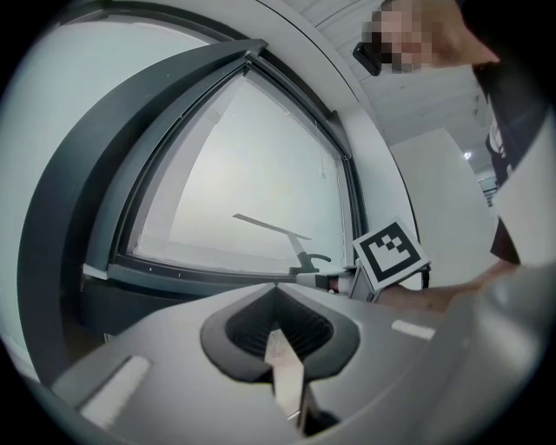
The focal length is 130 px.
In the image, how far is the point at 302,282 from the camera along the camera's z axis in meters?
0.204

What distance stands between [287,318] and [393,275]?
0.362 feet

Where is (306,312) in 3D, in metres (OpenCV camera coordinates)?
(0.018, 0.054, 0.070)

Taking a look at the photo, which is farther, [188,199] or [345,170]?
[345,170]

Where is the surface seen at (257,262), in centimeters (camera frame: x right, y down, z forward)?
(-4.4, 8.8, 28.8)

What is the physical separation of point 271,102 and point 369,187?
0.696 meters

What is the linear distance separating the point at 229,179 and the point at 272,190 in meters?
0.126

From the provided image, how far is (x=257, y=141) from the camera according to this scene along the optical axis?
0.365 m

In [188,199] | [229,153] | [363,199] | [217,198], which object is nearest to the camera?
[188,199]

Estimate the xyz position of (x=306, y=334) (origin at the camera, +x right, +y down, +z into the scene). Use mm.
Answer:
(19, 72, 69)

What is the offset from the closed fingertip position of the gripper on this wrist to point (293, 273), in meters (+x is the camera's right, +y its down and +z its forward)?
(0.032, 0.071, 0.202)

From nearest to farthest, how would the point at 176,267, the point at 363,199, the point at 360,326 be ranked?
1. the point at 360,326
2. the point at 176,267
3. the point at 363,199

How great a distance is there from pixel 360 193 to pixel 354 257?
37.6 cm

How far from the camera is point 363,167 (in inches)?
28.78

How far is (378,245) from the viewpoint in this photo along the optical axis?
0.123m

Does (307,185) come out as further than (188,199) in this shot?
Yes

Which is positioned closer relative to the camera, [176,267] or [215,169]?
[176,267]

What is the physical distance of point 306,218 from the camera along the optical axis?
0.446 metres

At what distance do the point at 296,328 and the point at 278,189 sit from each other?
13.78 inches

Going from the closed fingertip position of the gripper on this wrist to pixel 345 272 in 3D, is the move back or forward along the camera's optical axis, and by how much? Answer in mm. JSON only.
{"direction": "forward", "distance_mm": 39}

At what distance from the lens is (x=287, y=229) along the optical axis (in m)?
0.372

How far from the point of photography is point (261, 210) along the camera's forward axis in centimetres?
32.3

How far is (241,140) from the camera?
32.3 cm

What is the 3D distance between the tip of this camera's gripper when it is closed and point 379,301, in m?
0.110

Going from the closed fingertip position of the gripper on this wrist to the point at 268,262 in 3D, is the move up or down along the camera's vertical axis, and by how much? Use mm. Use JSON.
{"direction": "down", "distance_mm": 40}

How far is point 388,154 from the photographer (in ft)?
1.984

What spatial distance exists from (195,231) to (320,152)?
73.1 centimetres
